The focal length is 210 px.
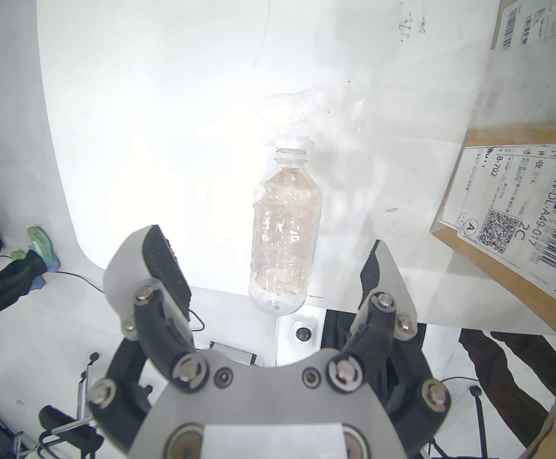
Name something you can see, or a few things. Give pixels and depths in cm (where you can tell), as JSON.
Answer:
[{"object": "box", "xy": [490, 264], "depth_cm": 15.2}, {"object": "clear plastic bottle", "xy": [283, 235]}]

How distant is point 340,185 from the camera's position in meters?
0.224

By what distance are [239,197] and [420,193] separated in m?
0.198

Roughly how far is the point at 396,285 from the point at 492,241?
0.132 metres

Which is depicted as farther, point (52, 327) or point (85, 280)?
point (52, 327)

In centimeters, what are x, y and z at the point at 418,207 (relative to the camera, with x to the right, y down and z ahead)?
(16.1, -2.6, 21.9)

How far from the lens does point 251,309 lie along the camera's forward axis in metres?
1.121

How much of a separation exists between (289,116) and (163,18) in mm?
159

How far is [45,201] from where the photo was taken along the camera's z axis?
1.057 m

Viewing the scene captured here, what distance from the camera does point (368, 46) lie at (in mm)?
175

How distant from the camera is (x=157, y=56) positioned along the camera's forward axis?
7.97 inches

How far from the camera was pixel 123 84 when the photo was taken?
0.217m

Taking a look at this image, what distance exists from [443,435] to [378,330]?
2.212m

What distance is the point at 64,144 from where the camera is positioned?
10.00 inches

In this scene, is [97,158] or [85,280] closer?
[97,158]

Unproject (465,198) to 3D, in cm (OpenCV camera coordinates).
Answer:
(18.5, -3.1, 18.7)

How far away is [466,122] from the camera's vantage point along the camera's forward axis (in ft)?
0.601

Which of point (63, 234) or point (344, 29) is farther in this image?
point (63, 234)
